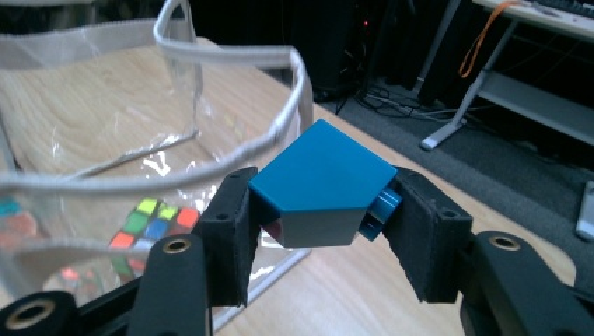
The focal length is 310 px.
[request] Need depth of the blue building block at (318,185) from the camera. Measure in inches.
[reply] 3.3 in
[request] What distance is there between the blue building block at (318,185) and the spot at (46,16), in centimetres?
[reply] 26.8 cm
